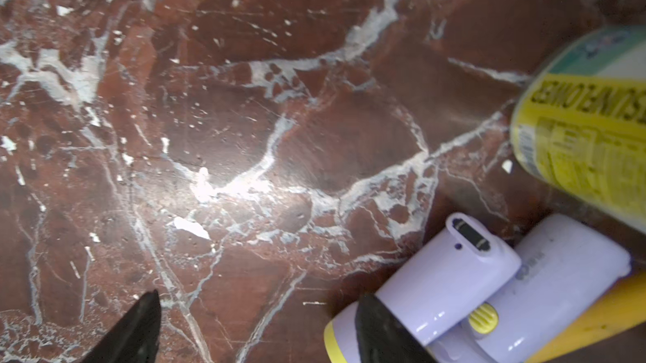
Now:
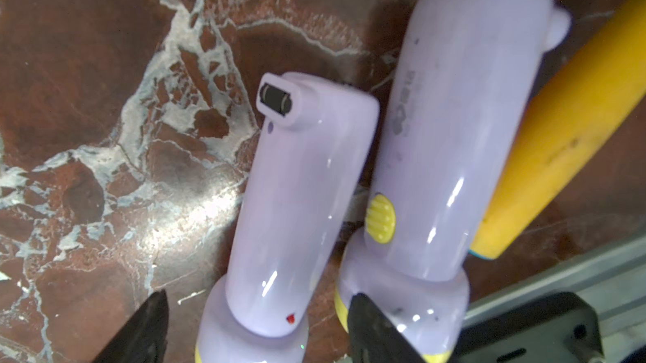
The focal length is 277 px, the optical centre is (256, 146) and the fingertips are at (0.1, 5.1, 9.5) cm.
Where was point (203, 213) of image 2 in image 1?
[358, 258]
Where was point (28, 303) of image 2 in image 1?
[208, 259]
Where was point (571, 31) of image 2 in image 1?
[631, 270]
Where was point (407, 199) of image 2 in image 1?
[510, 317]
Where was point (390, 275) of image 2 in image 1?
[477, 351]
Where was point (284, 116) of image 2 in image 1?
[479, 250]
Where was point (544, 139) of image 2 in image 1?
[589, 317]
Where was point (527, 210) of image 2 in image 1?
[560, 350]
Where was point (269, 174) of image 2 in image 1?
[441, 268]
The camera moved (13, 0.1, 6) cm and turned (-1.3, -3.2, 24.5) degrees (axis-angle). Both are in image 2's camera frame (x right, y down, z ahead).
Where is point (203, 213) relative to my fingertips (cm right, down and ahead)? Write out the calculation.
In image 1: (358, 258)
Lens distortion: small
With the camera's turn undone = (358, 258) rotated by (1.3, 3.2, -24.5) degrees = (412, 197)
Disparity in x = 412 - 203 = 209 px
Pixels from centre = 412 - 256 = 156 px
Depth = (focal length * move right - pixels from centre * move ahead) / disparity = (277 * 13 - 156 * 6) / 209 = (3601 - 936) / 209 = 2665 / 209 = 12.8 cm
Right of the camera ≈ -2.4 cm
Down from the camera ≈ 2.9 cm
From the fingertips = (right, down, depth) - fingertips = (-2.4, 2.9, 12.8) - (0.1, 5.1, 9.5) = (-2.5, -2.2, 3.3) cm
Would the fingertips close on that exact spot? no
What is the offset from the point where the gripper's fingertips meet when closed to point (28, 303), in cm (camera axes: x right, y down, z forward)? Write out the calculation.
In image 1: (208, 259)
Lens distortion: small
With the camera's turn undone = (208, 259) rotated by (1.3, 3.2, -24.5) degrees = (273, 258)
Disparity in x = 273 - 28 = 245 px
Pixels from centre = 273 - 256 = 17 px
Depth = (focal length * move right - pixels from centre * move ahead) / disparity = (277 * 13 - 17 * 6) / 245 = (3601 - 102) / 245 = 3499 / 245 = 14.3 cm
Right of the camera ≈ -11.8 cm
Down from the camera ≈ 7.6 cm
From the fingertips = (right, down, depth) - fingertips = (-11.8, 7.6, 14.3) - (0.1, 5.1, 9.5) = (-11.9, 2.5, 4.8) cm
Would the fingertips close on that exact spot? no
